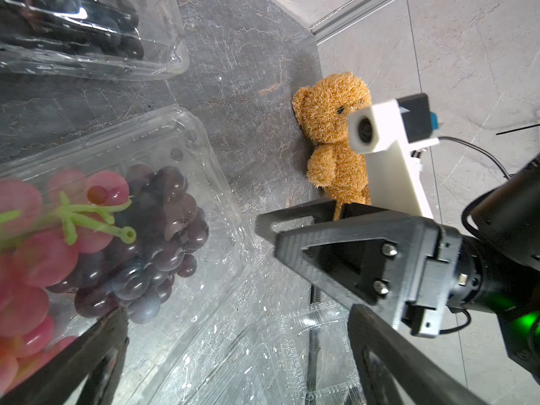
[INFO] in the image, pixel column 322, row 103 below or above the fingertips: above
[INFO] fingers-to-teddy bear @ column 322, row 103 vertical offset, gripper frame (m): 0.04 up
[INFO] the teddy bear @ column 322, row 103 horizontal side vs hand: right
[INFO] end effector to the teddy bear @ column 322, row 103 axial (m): 0.34
